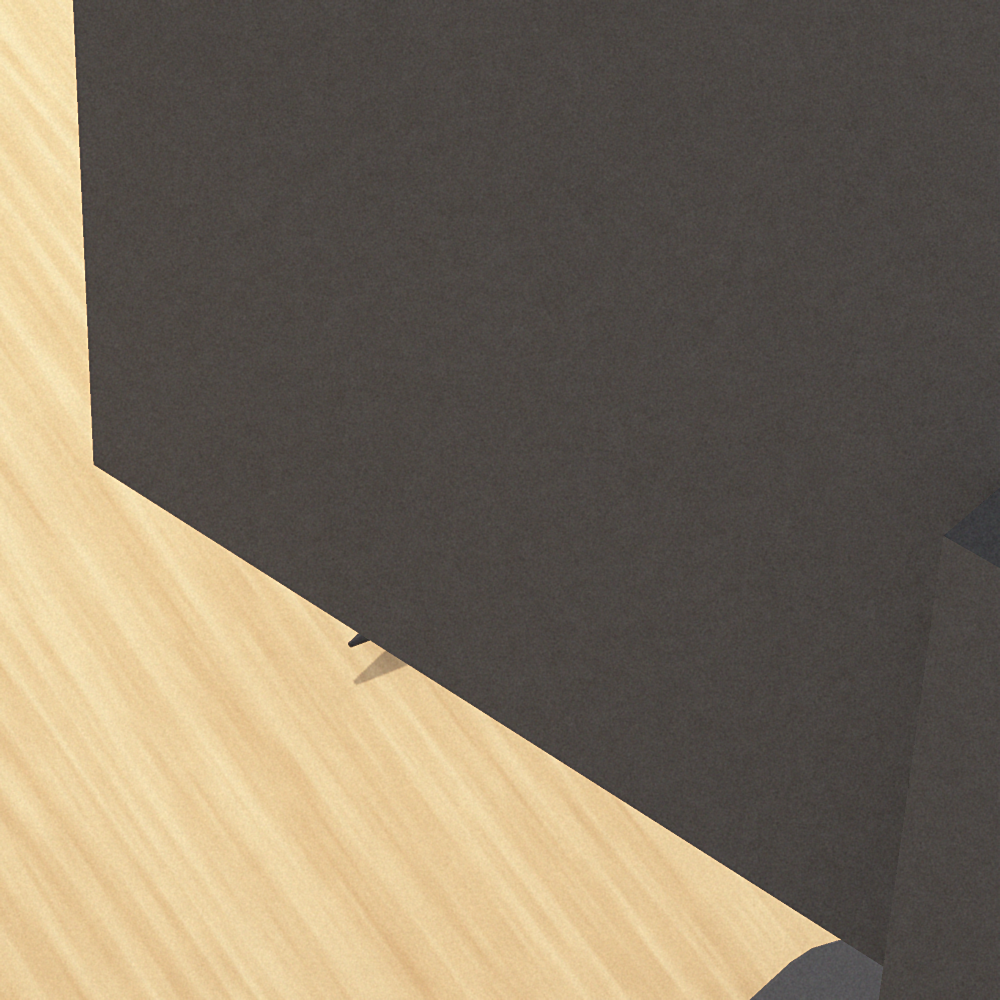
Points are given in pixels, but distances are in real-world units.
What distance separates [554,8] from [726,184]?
0.053 meters

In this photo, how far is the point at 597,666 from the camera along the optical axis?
1.028 metres

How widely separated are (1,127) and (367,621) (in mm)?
391

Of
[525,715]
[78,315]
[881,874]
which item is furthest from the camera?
[78,315]

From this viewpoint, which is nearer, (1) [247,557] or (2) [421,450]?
(2) [421,450]

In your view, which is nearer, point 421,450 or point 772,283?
point 772,283

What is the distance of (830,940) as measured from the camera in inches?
45.97

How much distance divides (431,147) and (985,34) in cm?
17.4

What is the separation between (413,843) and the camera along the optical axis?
1.189 metres

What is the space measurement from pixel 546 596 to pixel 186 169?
0.135 m

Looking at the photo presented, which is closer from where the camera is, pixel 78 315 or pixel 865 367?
pixel 865 367

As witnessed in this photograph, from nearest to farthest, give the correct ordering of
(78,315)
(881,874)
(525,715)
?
1. (881,874)
2. (525,715)
3. (78,315)

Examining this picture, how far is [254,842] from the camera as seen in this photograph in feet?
3.896

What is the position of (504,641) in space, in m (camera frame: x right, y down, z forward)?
(0.001, 0.035, 1.049)

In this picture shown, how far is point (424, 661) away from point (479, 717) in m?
0.151

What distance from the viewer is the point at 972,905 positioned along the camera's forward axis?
93.4 cm

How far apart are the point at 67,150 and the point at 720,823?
47.2cm

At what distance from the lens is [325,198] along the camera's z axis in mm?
1004

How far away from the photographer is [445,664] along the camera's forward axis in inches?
42.17

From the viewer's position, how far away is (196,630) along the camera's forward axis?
4.095 feet

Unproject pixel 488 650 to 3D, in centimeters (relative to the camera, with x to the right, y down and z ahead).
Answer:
(-0.3, 3.7, 105.5)

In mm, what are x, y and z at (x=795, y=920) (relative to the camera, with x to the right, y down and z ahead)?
(81, 115, 1173)

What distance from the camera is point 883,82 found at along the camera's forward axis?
0.859 meters
